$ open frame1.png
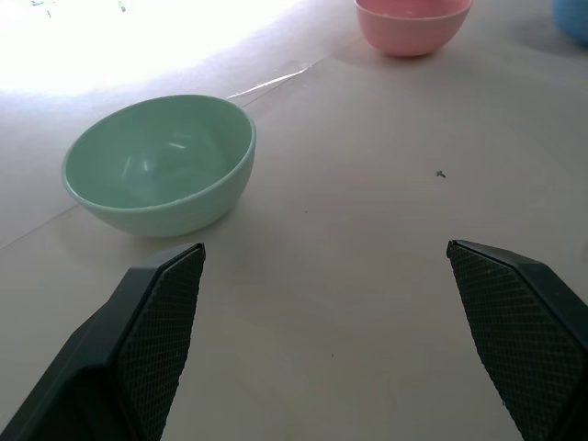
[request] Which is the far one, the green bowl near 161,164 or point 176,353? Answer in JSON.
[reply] {"estimate": "green bowl near 161,164"}
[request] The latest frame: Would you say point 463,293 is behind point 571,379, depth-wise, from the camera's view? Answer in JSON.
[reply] {"estimate": true}
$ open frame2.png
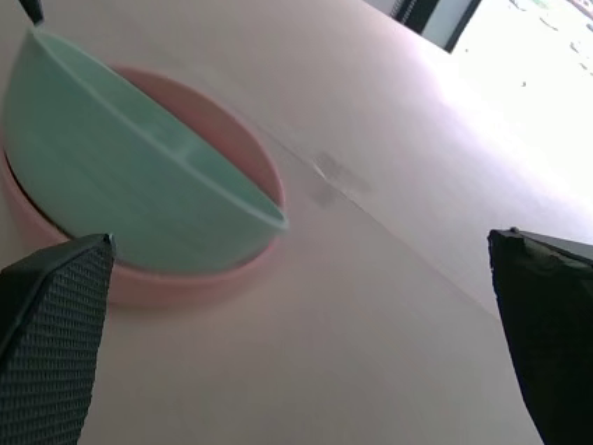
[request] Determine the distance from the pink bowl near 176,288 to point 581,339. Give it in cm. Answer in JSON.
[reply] {"estimate_cm": 17.3}
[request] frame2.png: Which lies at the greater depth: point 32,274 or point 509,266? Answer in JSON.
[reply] {"estimate": "point 509,266"}
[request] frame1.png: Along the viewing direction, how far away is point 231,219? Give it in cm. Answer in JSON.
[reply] {"estimate_cm": 26.1}
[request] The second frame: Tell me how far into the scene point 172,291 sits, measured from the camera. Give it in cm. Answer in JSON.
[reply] {"estimate_cm": 22.6}
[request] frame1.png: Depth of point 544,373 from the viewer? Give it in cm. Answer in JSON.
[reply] {"estimate_cm": 6.5}
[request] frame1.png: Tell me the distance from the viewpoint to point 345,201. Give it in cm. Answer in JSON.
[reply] {"estimate_cm": 26.8}
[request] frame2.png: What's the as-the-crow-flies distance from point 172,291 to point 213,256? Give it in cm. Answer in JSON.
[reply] {"estimate_cm": 2.4}
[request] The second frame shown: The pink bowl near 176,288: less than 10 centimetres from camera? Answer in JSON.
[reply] {"estimate": false}
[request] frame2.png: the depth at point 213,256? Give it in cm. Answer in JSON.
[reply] {"estimate_cm": 22.1}
